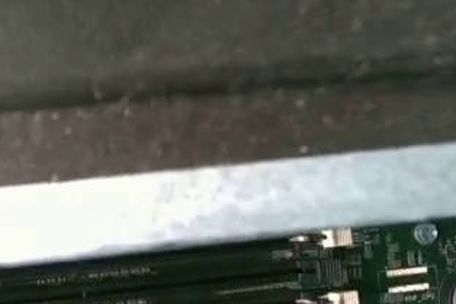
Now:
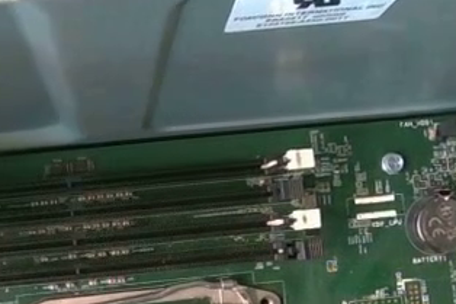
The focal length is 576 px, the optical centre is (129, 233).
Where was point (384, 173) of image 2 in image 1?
[416, 244]
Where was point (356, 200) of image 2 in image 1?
[388, 272]
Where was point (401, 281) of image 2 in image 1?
out of view
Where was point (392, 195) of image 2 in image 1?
[425, 267]
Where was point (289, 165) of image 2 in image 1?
[324, 242]
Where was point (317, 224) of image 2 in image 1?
out of view
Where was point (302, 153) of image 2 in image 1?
[339, 230]
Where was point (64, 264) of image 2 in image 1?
out of view
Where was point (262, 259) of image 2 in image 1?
out of view
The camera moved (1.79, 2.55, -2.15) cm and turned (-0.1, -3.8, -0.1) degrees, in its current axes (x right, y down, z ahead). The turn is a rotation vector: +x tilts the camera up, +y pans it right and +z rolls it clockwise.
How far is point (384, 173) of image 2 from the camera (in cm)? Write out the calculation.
In image 1: (416, 244)
Lens distortion: small
With the camera's turn undone = (416, 244) rotated by (0.1, 3.8, 0.1) degrees = (465, 244)
Parallax in x = 465 - 384 = 81 px
Pixels from centre = 465 - 129 = 336 px
Depth = (focal length * move right - pixels from centre * move ahead) / parallax = (576 * 1.79 - 336 * (-2.15)) / 81 = (1031.04 - (-722.4)) / 81 = 1753.44 / 81 = 21.6 cm
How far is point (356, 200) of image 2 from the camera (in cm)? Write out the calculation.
In image 1: (388, 272)
Lens distortion: small
With the camera's turn undone = (388, 272) rotated by (0.1, 3.8, 0.1) degrees = (435, 273)
Parallax in x = 435 - 356 = 79 px
Pixels from centre = 435 - 129 = 306 px
Depth = (focal length * move right - pixels from centre * move ahead) / parallax = (576 * 1.79 - 306 * (-2.15)) / 79 = (1031.04 - (-657.9)) / 79 = 1688.94 / 79 = 21.4 cm
